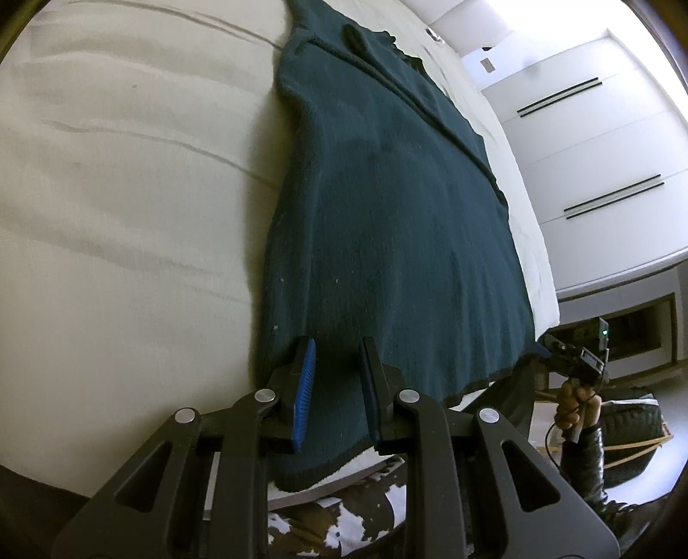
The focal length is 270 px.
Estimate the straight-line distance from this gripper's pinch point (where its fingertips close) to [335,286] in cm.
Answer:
2.9

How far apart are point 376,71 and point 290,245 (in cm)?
24.8

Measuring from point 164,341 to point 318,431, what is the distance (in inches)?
3.10

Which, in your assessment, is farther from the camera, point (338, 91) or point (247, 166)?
point (338, 91)

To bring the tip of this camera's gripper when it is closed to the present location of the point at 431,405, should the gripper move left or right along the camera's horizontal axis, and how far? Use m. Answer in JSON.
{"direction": "right", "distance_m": 0.029}

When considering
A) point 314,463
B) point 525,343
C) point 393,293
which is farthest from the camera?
point 525,343

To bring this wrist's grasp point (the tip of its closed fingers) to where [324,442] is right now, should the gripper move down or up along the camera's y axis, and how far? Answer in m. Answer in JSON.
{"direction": "down", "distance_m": 0.045}

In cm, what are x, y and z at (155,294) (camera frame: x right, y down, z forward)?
(-6.7, 0.7, 8.2)

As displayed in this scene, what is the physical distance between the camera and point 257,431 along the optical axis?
60mm

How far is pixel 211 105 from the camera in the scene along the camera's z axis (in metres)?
0.11

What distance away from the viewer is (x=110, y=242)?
72mm

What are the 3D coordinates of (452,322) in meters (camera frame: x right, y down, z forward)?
(0.094, 0.038, 0.201)

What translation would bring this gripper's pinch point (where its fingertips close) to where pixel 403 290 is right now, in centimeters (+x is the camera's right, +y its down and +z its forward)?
(4.3, -2.5, 3.7)

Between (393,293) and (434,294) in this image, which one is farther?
(434,294)

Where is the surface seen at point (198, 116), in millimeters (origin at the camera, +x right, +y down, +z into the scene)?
(-70, -81, 104)

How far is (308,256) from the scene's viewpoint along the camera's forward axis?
0.12 m

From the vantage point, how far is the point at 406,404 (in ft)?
0.24

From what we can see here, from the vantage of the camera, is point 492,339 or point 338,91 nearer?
point 338,91

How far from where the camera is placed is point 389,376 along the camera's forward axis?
9.1cm

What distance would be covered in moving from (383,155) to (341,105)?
0.05 m

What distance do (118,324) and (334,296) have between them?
9.9 cm

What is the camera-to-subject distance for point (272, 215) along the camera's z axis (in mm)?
123

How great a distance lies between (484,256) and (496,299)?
5.5cm

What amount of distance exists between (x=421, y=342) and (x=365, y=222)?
0.289ft

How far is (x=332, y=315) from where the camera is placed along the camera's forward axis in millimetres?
128

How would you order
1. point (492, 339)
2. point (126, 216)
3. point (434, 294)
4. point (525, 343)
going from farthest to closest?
point (525, 343)
point (492, 339)
point (434, 294)
point (126, 216)

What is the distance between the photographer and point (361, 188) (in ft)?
0.54
